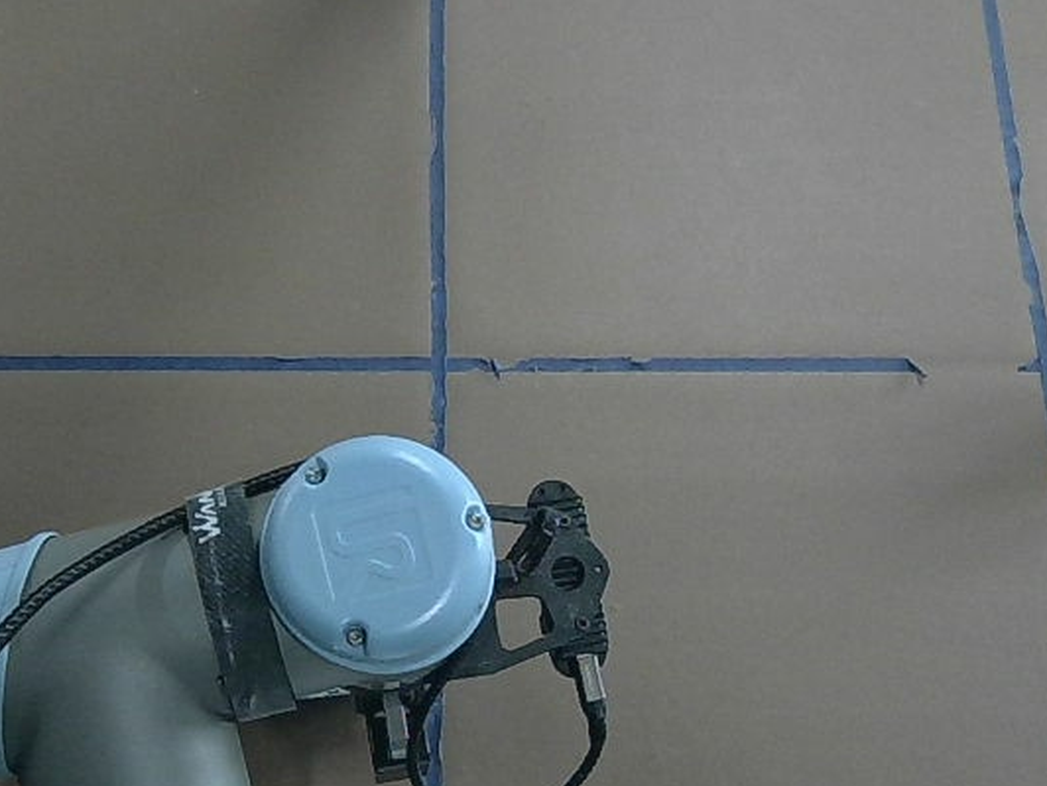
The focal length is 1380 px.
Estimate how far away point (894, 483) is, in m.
0.868
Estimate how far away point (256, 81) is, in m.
0.976
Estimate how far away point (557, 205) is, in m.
0.943
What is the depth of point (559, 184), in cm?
94.7
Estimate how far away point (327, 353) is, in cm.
89.9
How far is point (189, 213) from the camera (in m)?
0.938
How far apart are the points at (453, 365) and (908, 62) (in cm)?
40.6
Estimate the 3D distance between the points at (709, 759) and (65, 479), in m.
0.431
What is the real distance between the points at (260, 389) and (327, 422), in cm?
5.0
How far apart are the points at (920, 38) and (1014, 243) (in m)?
0.174
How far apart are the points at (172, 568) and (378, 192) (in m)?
0.548
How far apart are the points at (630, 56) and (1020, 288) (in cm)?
31.6
